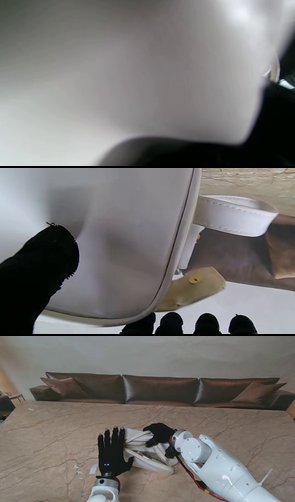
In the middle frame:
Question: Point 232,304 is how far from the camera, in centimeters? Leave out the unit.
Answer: 49.0

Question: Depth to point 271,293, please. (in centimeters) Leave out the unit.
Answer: 47.7

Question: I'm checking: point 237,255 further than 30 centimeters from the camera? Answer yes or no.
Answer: yes

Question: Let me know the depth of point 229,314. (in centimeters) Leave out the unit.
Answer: 49.0

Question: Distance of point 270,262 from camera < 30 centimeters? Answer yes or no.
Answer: no

